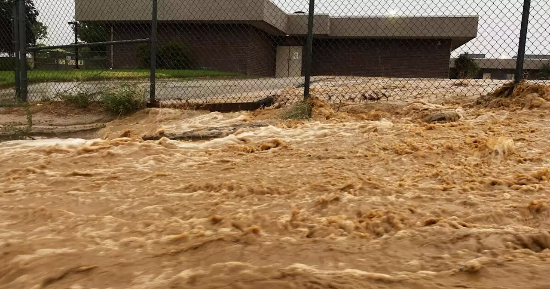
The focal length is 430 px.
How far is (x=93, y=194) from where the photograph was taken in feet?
8.22

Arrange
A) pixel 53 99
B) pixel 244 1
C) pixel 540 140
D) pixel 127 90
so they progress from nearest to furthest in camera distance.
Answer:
pixel 540 140 → pixel 127 90 → pixel 53 99 → pixel 244 1

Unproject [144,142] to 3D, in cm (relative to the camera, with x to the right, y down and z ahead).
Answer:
(-112, -2, 370)

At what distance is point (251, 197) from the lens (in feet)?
7.66

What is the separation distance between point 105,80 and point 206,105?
6.49ft

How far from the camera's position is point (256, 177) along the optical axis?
2.70 m

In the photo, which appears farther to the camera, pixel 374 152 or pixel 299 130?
pixel 299 130

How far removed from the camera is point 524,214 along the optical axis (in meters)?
1.86

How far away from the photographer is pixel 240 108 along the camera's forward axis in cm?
564

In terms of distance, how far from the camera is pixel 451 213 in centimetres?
194

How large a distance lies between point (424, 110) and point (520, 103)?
0.91 meters

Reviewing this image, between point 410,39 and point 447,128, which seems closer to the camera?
point 447,128

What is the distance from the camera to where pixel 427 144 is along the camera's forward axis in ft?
10.4

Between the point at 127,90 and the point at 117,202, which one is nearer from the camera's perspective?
the point at 117,202

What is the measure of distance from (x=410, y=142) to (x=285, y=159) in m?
0.96

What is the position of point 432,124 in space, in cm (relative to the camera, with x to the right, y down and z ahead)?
(144, -19, 396)

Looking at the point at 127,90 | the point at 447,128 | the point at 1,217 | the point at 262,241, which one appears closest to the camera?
the point at 262,241

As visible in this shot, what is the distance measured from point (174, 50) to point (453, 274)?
44.8 feet

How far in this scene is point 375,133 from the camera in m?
3.65

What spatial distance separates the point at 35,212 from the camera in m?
2.16

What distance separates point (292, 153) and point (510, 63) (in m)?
8.84

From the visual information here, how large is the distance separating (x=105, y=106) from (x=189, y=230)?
4559 millimetres

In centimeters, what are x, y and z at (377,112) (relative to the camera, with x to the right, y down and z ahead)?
(109, -34, 460)
